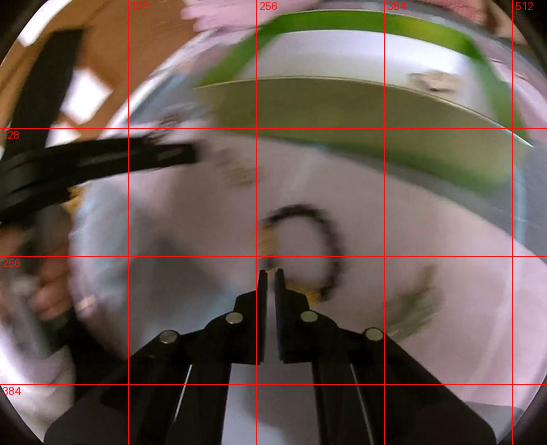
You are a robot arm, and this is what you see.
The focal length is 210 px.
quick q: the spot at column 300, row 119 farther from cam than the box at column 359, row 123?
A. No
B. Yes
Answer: B.
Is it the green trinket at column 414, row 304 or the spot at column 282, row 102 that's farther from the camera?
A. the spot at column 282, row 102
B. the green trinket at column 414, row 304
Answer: A.
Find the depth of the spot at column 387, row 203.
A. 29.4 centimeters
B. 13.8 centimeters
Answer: B.
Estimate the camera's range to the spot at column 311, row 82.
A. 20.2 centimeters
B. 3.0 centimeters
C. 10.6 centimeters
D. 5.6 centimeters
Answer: C.
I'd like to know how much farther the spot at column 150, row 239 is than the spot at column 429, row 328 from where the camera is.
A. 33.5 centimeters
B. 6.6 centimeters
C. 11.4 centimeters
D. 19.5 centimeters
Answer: C.
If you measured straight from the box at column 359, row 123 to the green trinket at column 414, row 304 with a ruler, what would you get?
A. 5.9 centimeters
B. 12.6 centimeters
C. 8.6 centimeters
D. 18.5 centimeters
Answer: B.
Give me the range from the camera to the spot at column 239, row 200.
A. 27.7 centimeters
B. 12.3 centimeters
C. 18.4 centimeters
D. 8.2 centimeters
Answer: C.
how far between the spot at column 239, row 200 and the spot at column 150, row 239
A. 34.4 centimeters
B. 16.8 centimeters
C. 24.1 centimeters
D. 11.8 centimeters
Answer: D.
